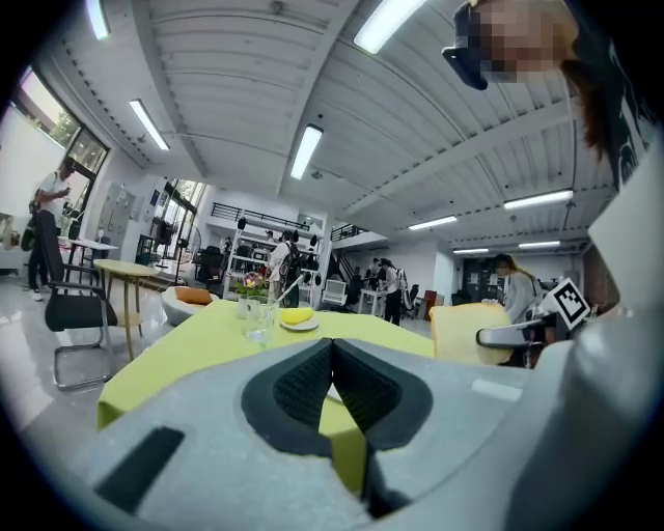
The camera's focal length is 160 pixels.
Could you check if the small dish is closer to the camera than 0.2 meters? Answer: no
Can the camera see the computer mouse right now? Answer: no
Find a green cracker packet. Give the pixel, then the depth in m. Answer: green cracker packet not visible
